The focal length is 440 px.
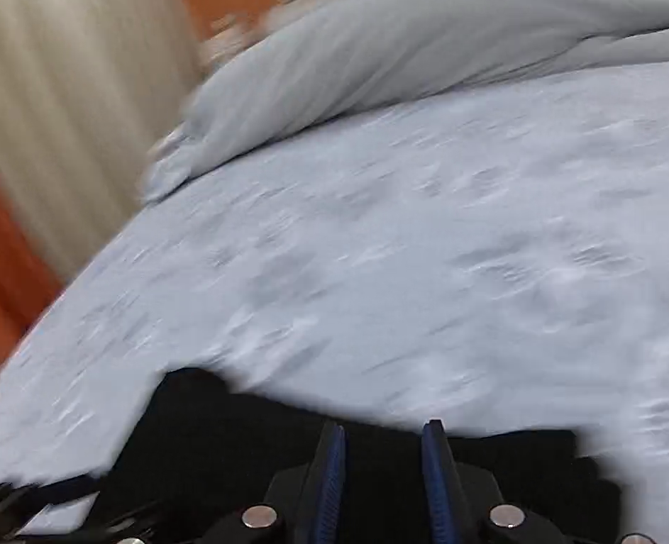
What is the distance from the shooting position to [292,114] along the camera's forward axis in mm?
916

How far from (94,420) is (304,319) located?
0.852 feet

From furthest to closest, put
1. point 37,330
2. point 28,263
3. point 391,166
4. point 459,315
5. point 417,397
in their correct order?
point 28,263, point 37,330, point 391,166, point 459,315, point 417,397

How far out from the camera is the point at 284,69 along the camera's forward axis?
869 mm

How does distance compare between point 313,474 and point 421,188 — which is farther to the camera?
point 421,188

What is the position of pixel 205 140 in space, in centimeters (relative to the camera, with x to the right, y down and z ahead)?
(-31.4, -31.9, 99.0)

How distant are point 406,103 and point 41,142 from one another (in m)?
1.380

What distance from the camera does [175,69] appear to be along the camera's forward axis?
198.6 cm

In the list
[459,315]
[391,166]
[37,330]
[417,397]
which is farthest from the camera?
[37,330]

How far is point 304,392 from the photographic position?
1.012ft

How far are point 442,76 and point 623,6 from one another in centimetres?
45.7

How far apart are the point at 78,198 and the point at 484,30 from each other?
4.995 ft

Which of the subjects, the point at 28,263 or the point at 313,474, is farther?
the point at 28,263

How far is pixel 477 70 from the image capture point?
77.2cm

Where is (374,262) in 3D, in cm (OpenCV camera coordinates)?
(3.8, -1.0, 41.1)

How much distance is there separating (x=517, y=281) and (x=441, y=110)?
0.528 m

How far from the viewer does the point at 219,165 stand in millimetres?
1029

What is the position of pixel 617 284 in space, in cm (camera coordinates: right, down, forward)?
(20.0, 0.5, 26.3)

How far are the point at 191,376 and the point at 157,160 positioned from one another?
849 millimetres

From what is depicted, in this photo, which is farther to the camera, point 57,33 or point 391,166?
point 57,33

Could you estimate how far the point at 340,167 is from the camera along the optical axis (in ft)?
2.199

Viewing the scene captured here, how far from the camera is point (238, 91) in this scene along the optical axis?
930 millimetres

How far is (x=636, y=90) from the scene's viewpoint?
0.547 meters
